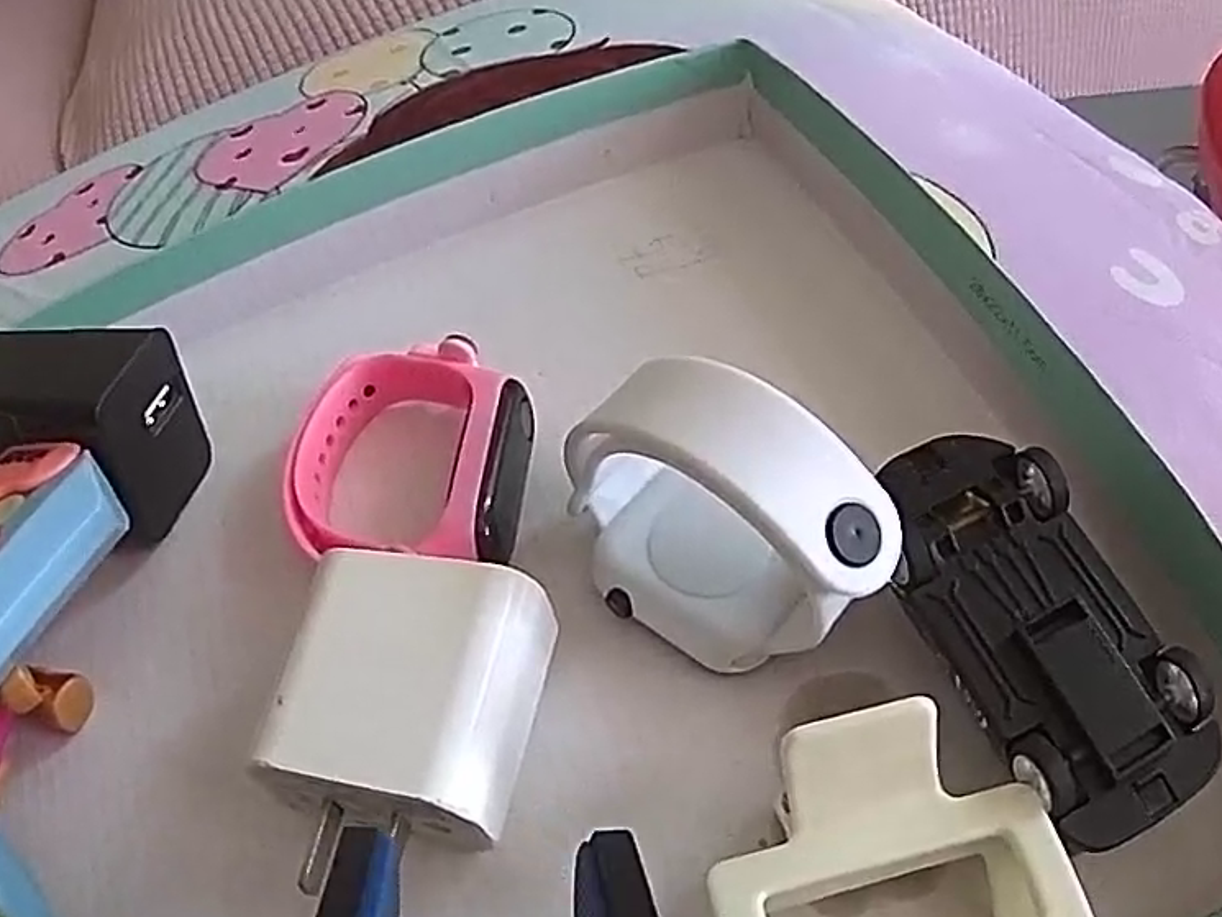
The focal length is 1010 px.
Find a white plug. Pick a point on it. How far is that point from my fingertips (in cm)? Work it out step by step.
Where the fingertips would meet: at (482, 874), depth ~ 12.9 cm
White plug: at (405, 706), depth ~ 15.5 cm
Forward = object depth - fingertip depth = 15.5 - 12.9 = 2.6 cm
Right of the fingertips ~ -1.2 cm
Down from the fingertips ~ -2.0 cm
Straight-line distance = sqrt(forward**2 + right**2 + down**2) = sqrt(2.6**2 + (-1.2)**2 + (-2.0)**2) = 3.5 cm
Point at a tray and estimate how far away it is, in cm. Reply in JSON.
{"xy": [688, 202], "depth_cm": 24.1}
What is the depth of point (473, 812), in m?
0.149
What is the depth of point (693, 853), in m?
0.158
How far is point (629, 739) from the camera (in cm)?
17.1
